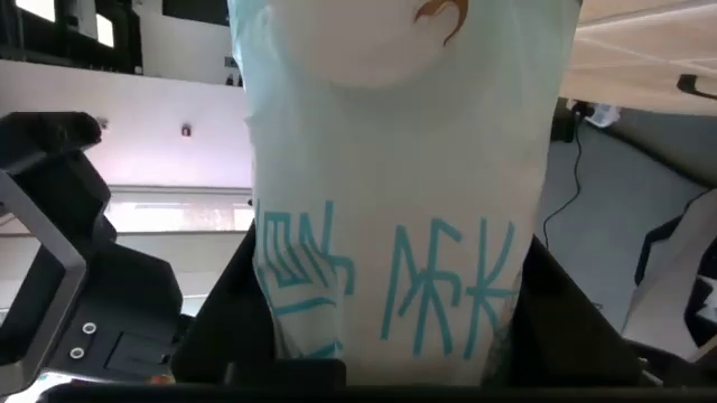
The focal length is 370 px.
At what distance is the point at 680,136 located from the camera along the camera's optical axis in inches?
38.20

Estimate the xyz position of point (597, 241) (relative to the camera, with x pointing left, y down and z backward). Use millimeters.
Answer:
(-783, 131, -1186)

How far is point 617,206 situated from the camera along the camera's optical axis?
112.8 cm

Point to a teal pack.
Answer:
(392, 224)

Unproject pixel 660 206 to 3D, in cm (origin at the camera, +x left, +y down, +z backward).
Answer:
(-84.7, 1.5, -101.4)

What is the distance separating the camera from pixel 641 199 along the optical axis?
1.062 m

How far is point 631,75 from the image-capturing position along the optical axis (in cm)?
42.7

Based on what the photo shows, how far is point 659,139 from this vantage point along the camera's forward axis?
101.9 centimetres

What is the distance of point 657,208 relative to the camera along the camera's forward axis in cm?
102.3

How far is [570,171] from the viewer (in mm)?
1286

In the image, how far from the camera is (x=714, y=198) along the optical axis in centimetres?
75.1
